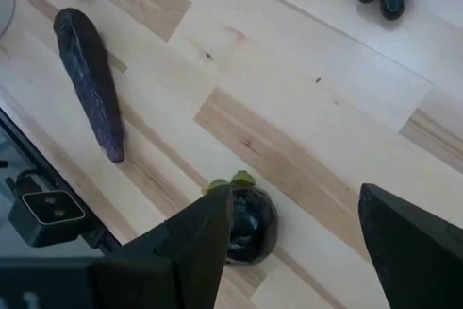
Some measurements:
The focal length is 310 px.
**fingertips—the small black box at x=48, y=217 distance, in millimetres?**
269

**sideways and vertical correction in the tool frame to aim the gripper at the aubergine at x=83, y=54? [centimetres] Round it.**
19 left, 3 up

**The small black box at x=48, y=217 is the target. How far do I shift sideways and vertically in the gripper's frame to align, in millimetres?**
209 left, 102 down

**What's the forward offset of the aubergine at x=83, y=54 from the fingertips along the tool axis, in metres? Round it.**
0.21

